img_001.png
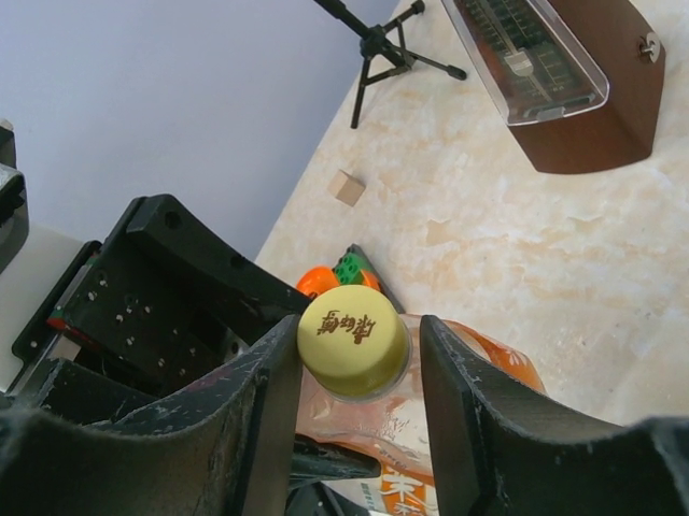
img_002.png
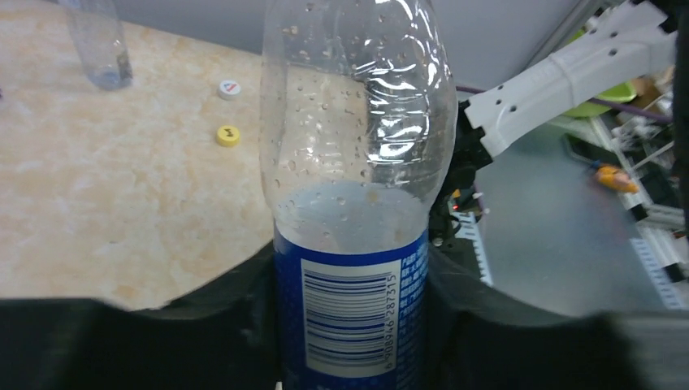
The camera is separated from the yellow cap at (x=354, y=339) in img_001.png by 0.124 m.
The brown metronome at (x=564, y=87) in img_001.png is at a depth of 0.300 m.
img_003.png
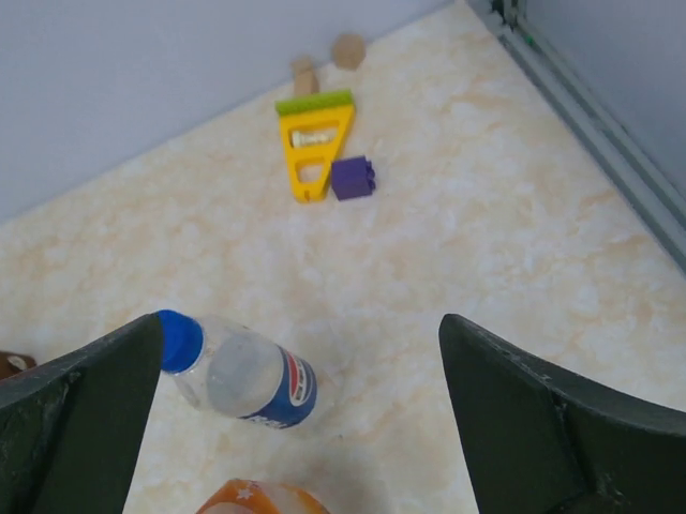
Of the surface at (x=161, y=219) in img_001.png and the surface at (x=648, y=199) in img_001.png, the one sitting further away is the surface at (x=648, y=199) in img_001.png.
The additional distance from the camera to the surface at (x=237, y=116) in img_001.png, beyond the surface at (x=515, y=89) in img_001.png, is 0.391 m.
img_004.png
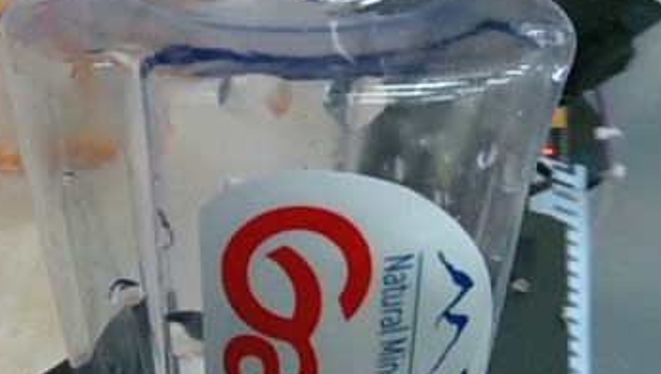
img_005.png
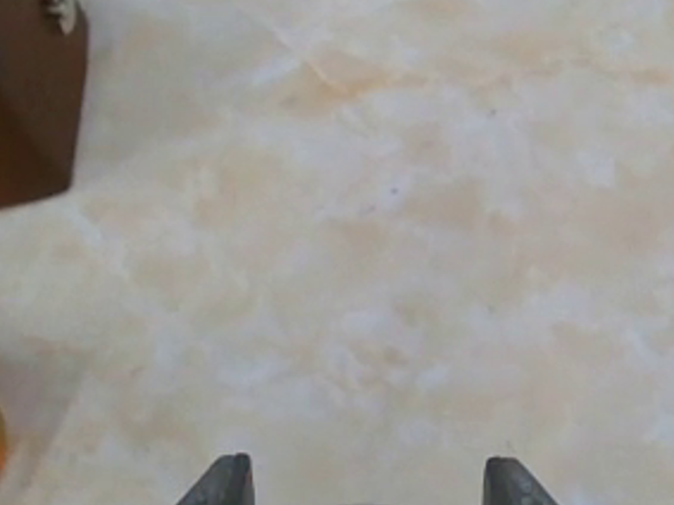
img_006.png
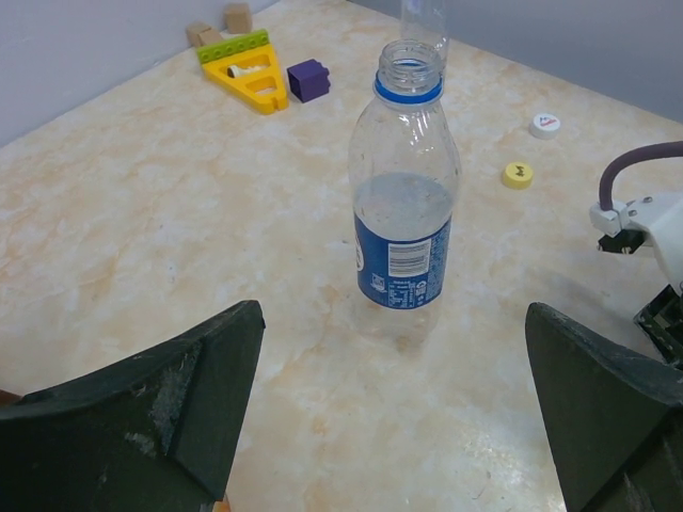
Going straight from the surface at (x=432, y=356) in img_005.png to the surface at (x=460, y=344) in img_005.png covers 0.012 m.
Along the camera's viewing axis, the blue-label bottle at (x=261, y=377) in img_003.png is 0.284 m out.
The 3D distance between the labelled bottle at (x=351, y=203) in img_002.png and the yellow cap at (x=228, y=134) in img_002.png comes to 0.442 m.
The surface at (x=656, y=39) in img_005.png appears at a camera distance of 0.439 m.
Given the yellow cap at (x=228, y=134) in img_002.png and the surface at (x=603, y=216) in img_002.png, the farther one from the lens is the surface at (x=603, y=216) in img_002.png.
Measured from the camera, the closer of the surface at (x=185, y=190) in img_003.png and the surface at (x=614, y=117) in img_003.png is the surface at (x=614, y=117) in img_003.png.
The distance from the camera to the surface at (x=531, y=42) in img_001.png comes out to 0.280 m.
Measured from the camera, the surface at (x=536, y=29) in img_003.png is 0.569 m away.
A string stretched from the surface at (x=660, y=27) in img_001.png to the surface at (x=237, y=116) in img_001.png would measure 0.545 m.
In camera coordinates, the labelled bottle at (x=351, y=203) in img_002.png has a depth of 0.080 m.
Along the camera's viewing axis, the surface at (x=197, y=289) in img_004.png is 0.067 m out.
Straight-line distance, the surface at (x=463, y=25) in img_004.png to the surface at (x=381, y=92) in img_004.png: 0.013 m.
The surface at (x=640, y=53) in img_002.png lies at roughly 0.334 m from the camera.
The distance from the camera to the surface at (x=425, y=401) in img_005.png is 0.373 m.
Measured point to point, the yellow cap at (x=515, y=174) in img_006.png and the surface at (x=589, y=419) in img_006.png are 0.403 m apart.
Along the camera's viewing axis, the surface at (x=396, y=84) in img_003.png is 0.572 m out.
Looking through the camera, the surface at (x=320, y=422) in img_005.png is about 0.376 m away.
